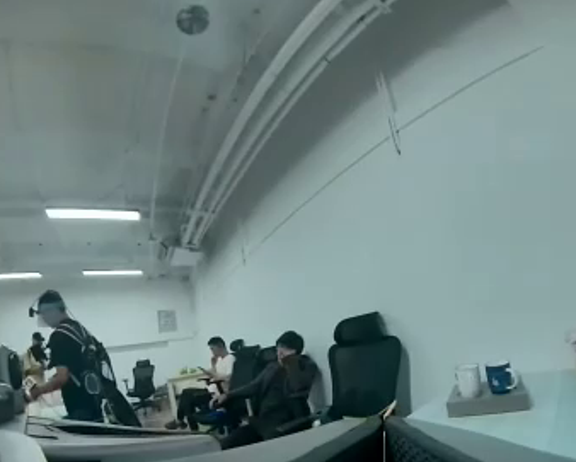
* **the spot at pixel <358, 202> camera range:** 161 cm.
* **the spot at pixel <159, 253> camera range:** 496 cm.
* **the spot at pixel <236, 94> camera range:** 260 cm.
